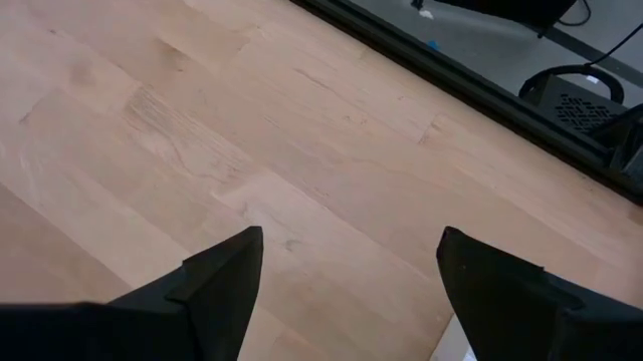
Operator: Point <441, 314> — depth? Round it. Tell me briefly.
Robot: Maybe 10 inches.
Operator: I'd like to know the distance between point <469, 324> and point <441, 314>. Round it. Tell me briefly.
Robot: 7 inches
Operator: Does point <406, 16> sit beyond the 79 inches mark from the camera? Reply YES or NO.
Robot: NO
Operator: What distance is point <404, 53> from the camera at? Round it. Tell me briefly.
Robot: Roughly 12 inches from the viewpoint.
